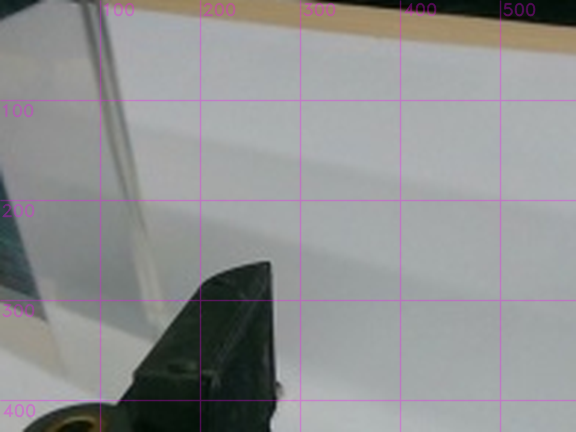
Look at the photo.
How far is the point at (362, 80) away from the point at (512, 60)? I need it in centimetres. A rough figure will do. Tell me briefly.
About 11 cm apart.
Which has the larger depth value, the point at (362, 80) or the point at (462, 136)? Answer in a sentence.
The point at (362, 80) lies farther out.
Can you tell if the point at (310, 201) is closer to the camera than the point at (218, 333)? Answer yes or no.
No.
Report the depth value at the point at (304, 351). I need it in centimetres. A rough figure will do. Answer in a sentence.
That's 28 cm.
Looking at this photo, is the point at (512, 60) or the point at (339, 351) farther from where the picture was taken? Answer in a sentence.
That would be the point at (512, 60).
